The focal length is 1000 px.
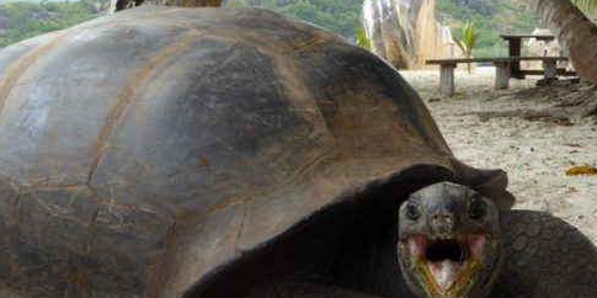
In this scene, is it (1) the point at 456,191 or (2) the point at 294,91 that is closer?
(1) the point at 456,191

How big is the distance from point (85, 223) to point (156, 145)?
0.23 m

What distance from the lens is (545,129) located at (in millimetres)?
8036

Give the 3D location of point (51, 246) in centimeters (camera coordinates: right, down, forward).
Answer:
(-55, 22, 224)

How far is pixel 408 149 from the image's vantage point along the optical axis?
2299mm

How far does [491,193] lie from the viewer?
8.51 ft

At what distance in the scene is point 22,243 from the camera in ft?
7.51

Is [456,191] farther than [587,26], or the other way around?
[587,26]

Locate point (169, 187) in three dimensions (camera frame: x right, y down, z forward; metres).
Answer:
(-0.28, 0.08, 2.16)

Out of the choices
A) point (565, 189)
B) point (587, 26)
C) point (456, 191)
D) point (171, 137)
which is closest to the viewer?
point (456, 191)

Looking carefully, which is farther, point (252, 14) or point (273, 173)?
point (252, 14)

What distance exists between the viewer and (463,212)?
1.82 meters

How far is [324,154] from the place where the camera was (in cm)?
217

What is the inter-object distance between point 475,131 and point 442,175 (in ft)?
19.5

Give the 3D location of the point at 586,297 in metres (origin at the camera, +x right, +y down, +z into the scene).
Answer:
(0.70, 0.36, 2.38)

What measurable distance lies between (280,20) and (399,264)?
858 mm

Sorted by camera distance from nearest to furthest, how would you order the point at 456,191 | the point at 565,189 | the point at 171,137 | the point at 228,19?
the point at 456,191 → the point at 171,137 → the point at 228,19 → the point at 565,189

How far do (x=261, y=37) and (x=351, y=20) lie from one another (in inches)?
1547

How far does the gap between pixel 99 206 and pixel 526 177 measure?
140 inches

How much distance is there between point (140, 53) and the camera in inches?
95.2

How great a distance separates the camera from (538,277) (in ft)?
7.61

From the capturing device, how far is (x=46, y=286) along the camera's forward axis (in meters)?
2.27

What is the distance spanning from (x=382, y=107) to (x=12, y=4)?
3254 centimetres
